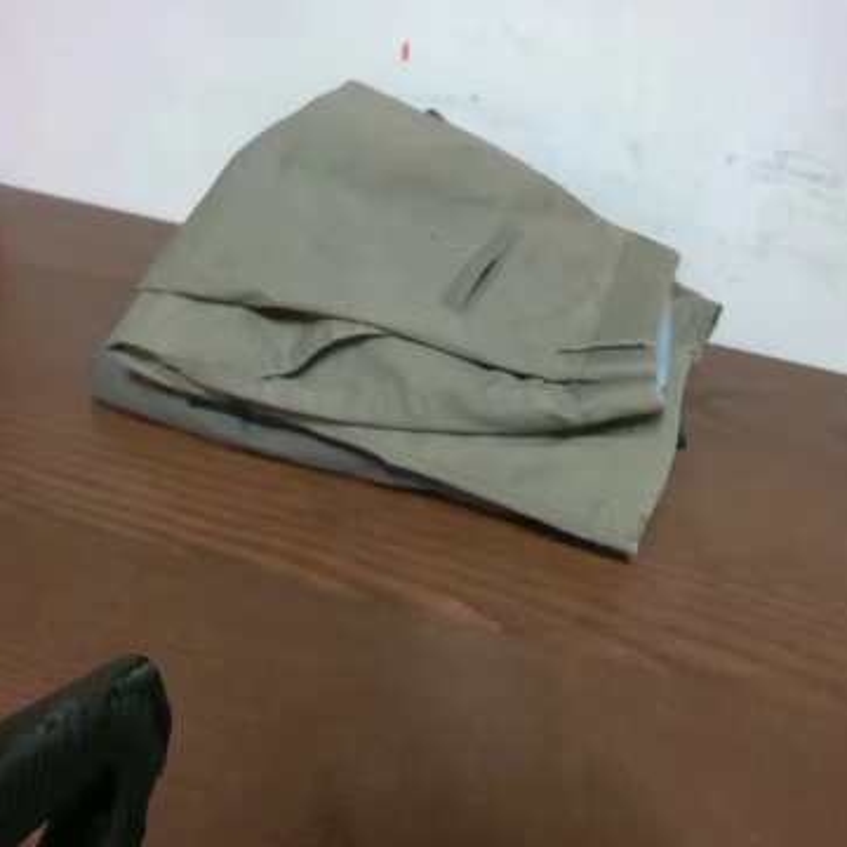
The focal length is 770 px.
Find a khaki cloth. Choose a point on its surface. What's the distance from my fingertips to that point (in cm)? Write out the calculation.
Where the fingertips would meet: at (523, 695), depth ~ 9.5 cm
Khaki cloth: at (396, 307), depth ~ 37.6 cm
Ahead = object depth - fingertip depth = 37.6 - 9.5 = 28.1 cm
Right of the fingertips ~ -6.5 cm
Down from the fingertips ~ -9.2 cm
Straight-line distance = sqrt(ahead**2 + right**2 + down**2) = sqrt(28.1**2 + (-6.5)**2 + (-9.2)**2) = 30.3 cm
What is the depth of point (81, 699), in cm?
7.7
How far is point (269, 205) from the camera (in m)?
0.396
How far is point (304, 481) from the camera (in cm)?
38.3
